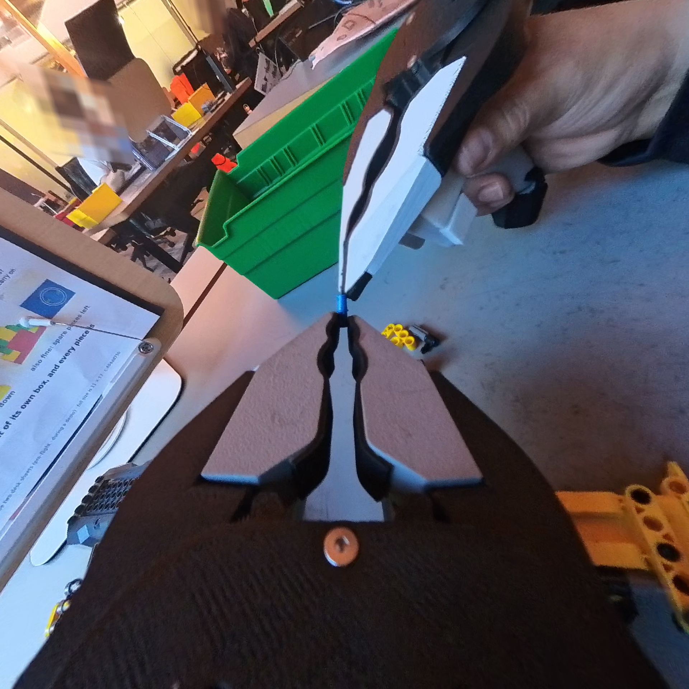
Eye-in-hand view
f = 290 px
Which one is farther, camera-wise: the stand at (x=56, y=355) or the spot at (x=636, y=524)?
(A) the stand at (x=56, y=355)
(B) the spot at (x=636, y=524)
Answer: A
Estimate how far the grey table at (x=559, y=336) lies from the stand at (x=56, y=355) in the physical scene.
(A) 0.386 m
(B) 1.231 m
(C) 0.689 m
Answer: A
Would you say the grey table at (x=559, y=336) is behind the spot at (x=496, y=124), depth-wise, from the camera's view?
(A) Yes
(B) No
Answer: A
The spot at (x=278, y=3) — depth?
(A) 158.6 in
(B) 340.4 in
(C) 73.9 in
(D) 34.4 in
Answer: A
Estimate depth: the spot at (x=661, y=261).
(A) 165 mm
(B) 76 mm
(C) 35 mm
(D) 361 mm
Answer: A
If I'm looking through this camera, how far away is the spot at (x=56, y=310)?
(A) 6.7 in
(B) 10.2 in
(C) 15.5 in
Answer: B
